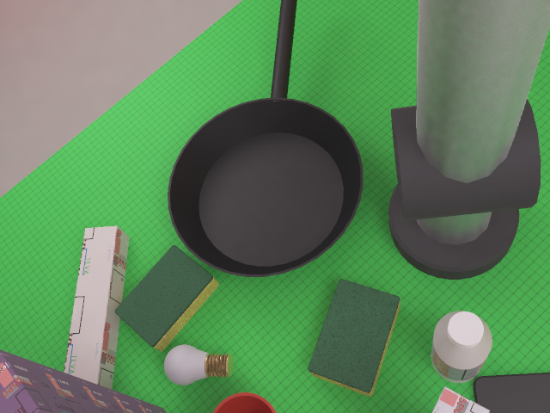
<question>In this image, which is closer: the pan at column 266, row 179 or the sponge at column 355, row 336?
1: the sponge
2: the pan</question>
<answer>1</answer>
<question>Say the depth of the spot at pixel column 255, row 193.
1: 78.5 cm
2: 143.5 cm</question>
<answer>1</answer>
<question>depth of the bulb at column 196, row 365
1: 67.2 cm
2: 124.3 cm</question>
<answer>1</answer>
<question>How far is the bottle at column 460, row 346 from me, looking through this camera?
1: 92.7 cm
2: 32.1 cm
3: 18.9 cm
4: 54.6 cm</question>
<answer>4</answer>
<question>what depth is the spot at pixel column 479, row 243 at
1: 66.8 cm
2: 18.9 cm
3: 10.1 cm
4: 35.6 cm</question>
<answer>1</answer>
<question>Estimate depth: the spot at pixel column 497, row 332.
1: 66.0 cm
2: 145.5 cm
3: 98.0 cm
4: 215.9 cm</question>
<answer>1</answer>
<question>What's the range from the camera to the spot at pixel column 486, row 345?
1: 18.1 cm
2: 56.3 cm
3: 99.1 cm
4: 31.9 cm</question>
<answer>2</answer>
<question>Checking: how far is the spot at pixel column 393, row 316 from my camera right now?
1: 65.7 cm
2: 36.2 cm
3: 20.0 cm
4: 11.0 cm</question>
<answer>1</answer>
